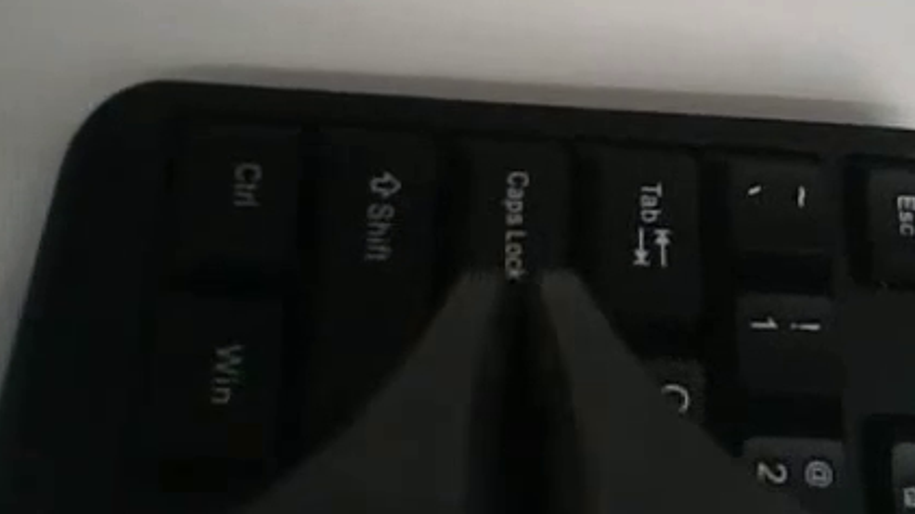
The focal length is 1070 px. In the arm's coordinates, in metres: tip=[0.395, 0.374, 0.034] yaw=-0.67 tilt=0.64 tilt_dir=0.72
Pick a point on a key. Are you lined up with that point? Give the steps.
Key: at (647, 270)
Spot straight below the gripper: (472, 400)
Gap right in the image ≈ 0.021 m
Gap up in the image ≈ 0.018 m
Image right, in the arm's axes = (cos(yaw), sin(yaw)) = (cos(-0.67), sin(-0.67)) = (0.784, -0.621)
Image up, in the arm's axes = (-sin(yaw), cos(yaw)) = (0.621, 0.784)
Move = gap right × image right + gap up × image up = 0.021 × (0.784, -0.621) + 0.018 × (0.621, 0.784) = (0.028, 0.001) m
Goal = tip + move = (0.395, 0.374) + (0.028, 0.001) = (0.423, 0.375) m
Distance to move = √(0.028² + 0.001²) = 0.028 m
Lined up (within 0.02 m)? 0.028 ≥ 0.02, so no
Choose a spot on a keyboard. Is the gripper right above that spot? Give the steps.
Keyboard: at (252, 252)
Spot straight below the gripper: (472, 400)
Gap right in the image ≈ -0.032 m
Gap up in the image ≈ 0.019 m
Image right, in the arm's axes = (cos(yaw), sin(yaw)) = (cos(-0.67), sin(-0.67)) = (0.784, -0.621)
Image up, in the arm's axes = (-sin(yaw), cos(yaw)) = (0.621, 0.784)
Move = gap right × image right + gap up × image up = -0.032 × (0.784, -0.621) + 0.019 × (0.621, 0.784) = (-0.013, 0.035) m
Goal = tip + move = (0.395, 0.374) + (-0.013, 0.035) = (0.382, 0.409) m
Distance to move = √((-0.013)² + 0.035²) = 0.037 m
Lined up (within 0.02 m)? 0.037 ≥ 0.02, so no
